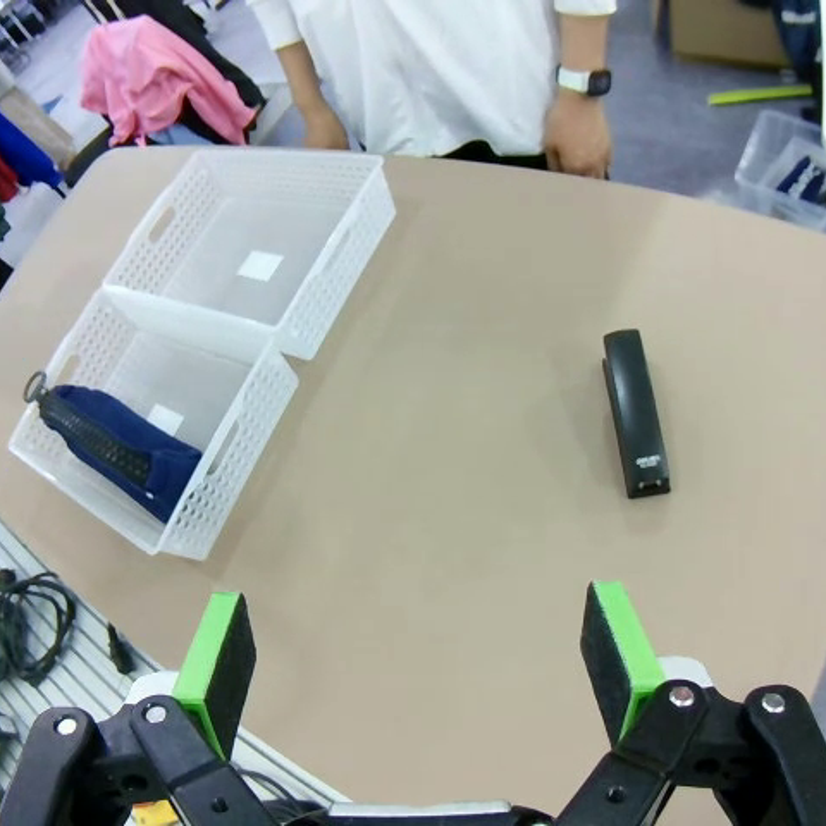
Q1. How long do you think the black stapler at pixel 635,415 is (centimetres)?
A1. 11.9 centimetres

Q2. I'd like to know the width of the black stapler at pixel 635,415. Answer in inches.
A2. 1.2 inches

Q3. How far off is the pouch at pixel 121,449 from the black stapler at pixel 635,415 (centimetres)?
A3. 42.3 centimetres

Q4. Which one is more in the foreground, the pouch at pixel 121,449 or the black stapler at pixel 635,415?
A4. The black stapler

